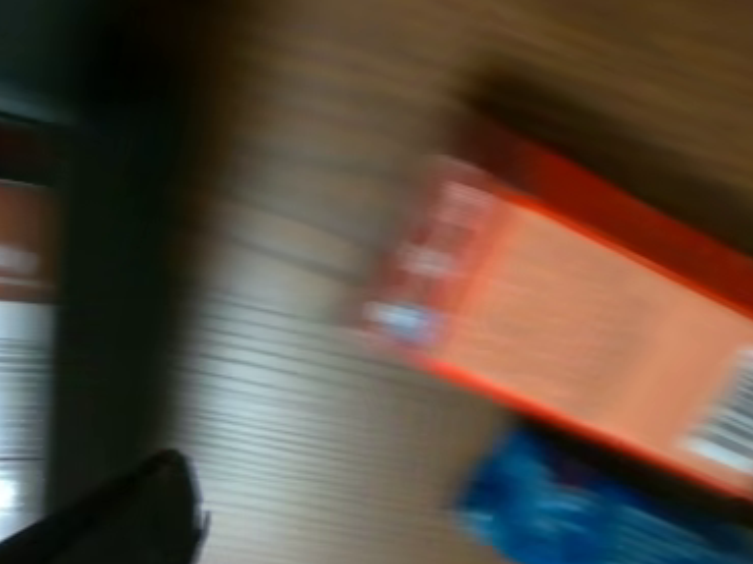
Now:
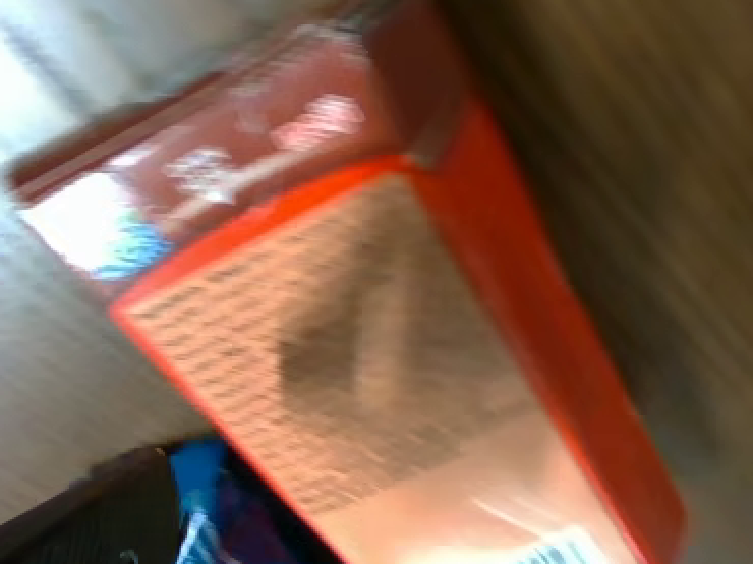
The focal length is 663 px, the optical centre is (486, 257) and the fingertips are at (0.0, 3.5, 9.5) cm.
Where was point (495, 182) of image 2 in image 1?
[564, 180]
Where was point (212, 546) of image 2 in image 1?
[554, 481]
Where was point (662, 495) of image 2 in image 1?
out of view
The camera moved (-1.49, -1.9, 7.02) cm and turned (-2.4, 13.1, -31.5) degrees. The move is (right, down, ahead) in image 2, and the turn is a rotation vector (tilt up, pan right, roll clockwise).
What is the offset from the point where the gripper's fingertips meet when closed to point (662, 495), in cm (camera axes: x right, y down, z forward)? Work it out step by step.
In image 1: out of view, so can't triangulate
Depth ≈ 16.1 cm
Right of the camera = (x - centre x) × depth / focal length = (662 - 486) × 16.1 / 663 = 4.3 cm
Down from the camera = (y - centre y) × depth / focal length = (495 - 257) × 16.1 / 663 = 5.8 cm
Offset = (right, down, depth) - fingertips = (4.3, 5.8, 16.1) - (0.0, 3.5, 9.5) = (4.3, 2.3, 6.6) cm
Between the fingers? no
